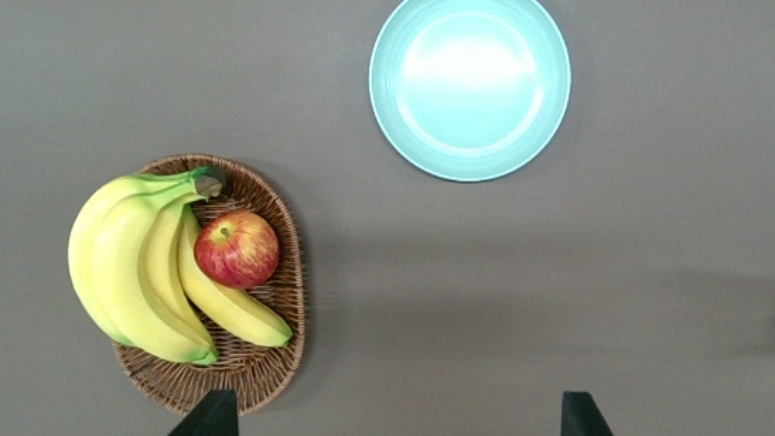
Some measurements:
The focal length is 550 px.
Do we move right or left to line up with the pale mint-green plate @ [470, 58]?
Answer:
right
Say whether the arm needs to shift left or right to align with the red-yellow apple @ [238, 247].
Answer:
left
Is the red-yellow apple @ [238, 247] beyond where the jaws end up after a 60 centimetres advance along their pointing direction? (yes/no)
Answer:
No
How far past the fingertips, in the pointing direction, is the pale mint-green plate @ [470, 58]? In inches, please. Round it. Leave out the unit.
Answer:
16
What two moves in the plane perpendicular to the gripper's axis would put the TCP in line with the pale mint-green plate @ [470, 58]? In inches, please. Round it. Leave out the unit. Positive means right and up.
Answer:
2, 6
